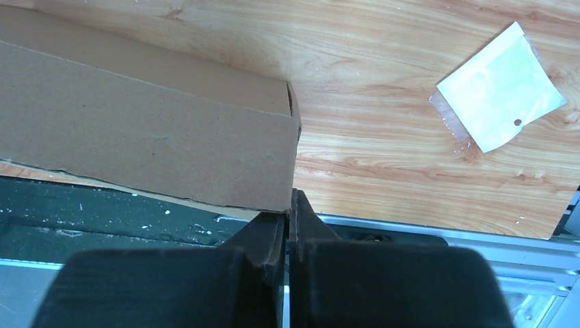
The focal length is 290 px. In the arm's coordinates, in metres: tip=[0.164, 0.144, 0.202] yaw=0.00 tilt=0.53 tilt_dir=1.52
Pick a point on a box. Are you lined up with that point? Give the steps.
Box: at (137, 117)
Going straight down, the gripper lands at: (279, 121)
Offset right in the image: about -0.062 m
Offset up in the image: about 0.043 m
Image right, in the arm's axes = (cos(yaw), sin(yaw)) = (cos(0.00), sin(0.00)) = (1.000, 0.000)
Image up, in the arm's axes = (-sin(yaw), cos(yaw)) = (0.000, 1.000)
Move = offset right * image right + offset up * image up = -0.062 * (1.000, 0.000) + 0.043 * (0.000, 1.000) = (-0.062, 0.043) m
Target = tip + move = (0.164, 0.144) + (-0.062, 0.043) = (0.102, 0.187) m
Length of the move = sqrt((-0.062)^2 + 0.043^2) = 0.075 m
Lined up (within 0.02 m)? 0.075 >= 0.02, so no
